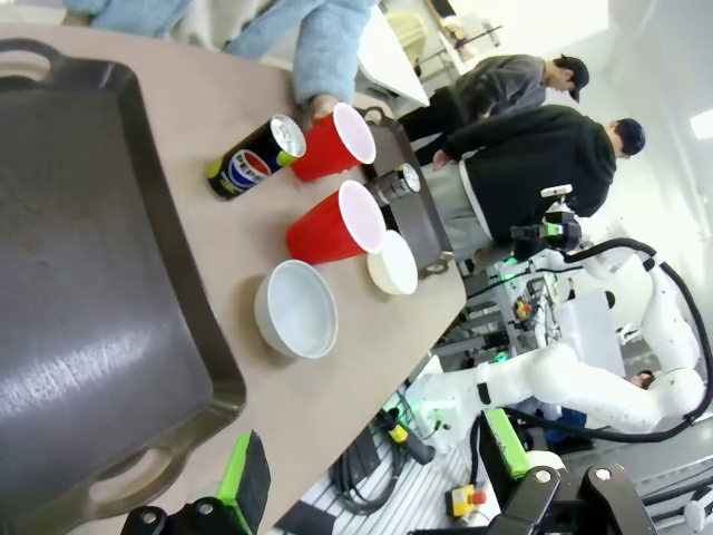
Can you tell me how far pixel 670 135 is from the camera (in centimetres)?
239.6

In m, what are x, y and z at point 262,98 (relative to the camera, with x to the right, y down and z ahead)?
(-0.137, -0.285, 0.597)

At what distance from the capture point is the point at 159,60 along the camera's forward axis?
1.419 ft

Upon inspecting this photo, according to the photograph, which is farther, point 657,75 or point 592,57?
point 592,57

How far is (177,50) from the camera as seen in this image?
1.529ft

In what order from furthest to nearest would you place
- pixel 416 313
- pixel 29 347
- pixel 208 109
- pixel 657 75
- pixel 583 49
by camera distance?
1. pixel 583 49
2. pixel 657 75
3. pixel 416 313
4. pixel 208 109
5. pixel 29 347

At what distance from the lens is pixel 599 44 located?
9.527 ft

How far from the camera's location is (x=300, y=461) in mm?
423

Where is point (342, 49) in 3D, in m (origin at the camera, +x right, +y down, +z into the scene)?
(-0.009, -0.378, 0.602)

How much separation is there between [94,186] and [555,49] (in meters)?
4.268

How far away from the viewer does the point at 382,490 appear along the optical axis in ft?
2.396

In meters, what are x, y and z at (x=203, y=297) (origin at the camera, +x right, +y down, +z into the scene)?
(-0.134, 0.019, 0.358)

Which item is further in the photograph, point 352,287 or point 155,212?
point 352,287

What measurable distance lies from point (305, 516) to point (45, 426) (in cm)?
45.4

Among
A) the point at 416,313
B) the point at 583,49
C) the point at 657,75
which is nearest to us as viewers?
the point at 416,313

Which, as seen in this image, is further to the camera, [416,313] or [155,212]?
[416,313]

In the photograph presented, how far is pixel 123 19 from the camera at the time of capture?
43.6 cm

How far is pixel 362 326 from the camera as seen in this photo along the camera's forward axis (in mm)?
610

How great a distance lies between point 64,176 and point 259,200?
0.857ft

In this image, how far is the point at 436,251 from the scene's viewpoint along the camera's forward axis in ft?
2.983

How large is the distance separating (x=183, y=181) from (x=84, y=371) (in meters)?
0.240

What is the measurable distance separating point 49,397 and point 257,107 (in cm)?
49.8

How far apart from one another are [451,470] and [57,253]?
42.37 inches
